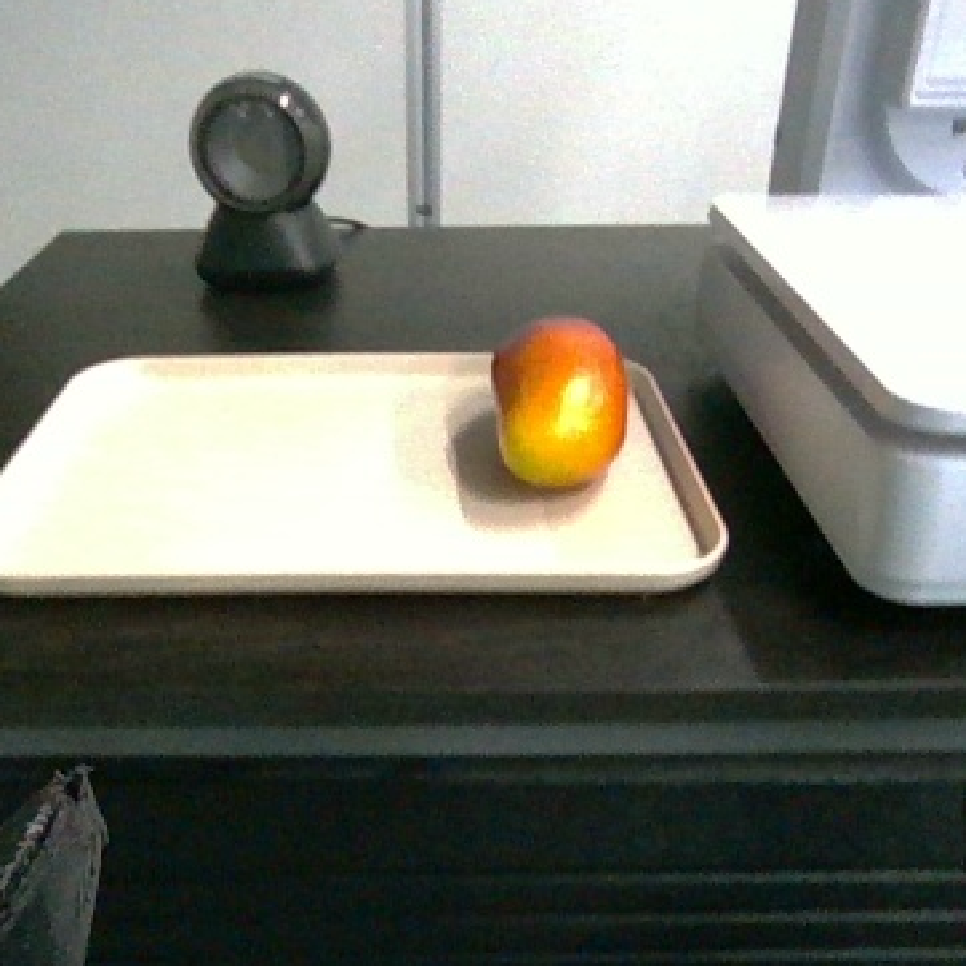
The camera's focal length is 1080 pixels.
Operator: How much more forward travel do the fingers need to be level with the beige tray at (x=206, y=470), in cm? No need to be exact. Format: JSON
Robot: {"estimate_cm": 37}
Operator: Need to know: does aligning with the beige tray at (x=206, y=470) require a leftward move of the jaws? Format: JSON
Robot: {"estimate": true}
